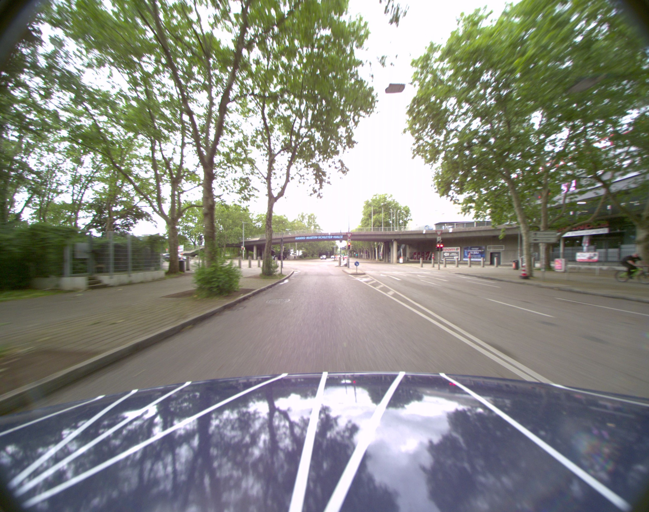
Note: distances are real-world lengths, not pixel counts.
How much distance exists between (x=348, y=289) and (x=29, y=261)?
1379cm

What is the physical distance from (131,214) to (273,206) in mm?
25389

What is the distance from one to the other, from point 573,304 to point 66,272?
2067 cm

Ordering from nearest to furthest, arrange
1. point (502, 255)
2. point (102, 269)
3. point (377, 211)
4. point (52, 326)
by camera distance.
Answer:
1. point (52, 326)
2. point (102, 269)
3. point (502, 255)
4. point (377, 211)

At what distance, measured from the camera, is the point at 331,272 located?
2466cm

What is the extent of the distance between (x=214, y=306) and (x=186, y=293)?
323cm

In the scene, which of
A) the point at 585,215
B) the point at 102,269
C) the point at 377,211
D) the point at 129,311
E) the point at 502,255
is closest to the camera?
the point at 129,311

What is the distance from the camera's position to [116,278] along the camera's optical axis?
11.0 m

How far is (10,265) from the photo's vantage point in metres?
9.01

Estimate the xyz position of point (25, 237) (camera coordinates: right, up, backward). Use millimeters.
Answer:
(-12305, 864, -9325)

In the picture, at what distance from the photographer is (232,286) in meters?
9.18

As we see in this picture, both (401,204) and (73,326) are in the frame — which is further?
(401,204)

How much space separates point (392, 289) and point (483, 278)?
1084 cm

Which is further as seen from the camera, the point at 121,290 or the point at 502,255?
the point at 502,255

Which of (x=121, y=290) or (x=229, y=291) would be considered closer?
(x=229, y=291)

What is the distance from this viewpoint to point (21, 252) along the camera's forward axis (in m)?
9.23

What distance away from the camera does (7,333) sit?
4.96 m

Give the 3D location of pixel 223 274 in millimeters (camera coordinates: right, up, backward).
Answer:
(-4267, -660, -9485)

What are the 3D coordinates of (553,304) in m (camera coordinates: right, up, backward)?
(8.58, -1.72, -8.57)

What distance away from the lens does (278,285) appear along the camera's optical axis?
1393cm

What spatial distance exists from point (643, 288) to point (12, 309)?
1054 inches

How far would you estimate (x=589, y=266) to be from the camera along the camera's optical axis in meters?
24.0

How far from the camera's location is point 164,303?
8.00m
